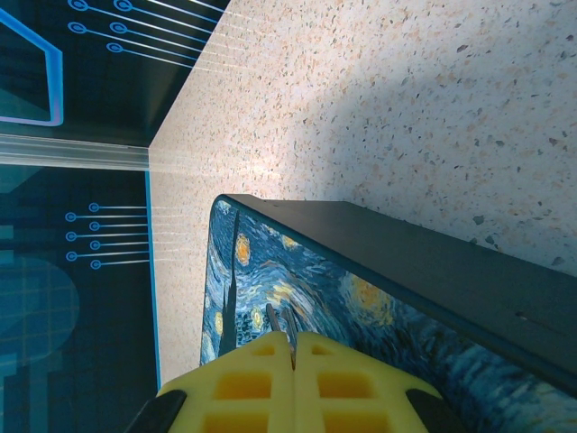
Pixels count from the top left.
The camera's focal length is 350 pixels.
Given 0.3 metres, is the thin silvery key near [288, 320] nearer the camera than that?
Yes
is pixel [12, 117] closer than 0.77 metres to the camera
Yes
Pixel [141, 107] further away than pixel [435, 200]?
Yes
Depth estimate for pixel [468, 204], please. Measure in m. Digits only.
0.141
Who's closer to the camera, pixel [237, 164] or pixel [22, 375]?
pixel [237, 164]
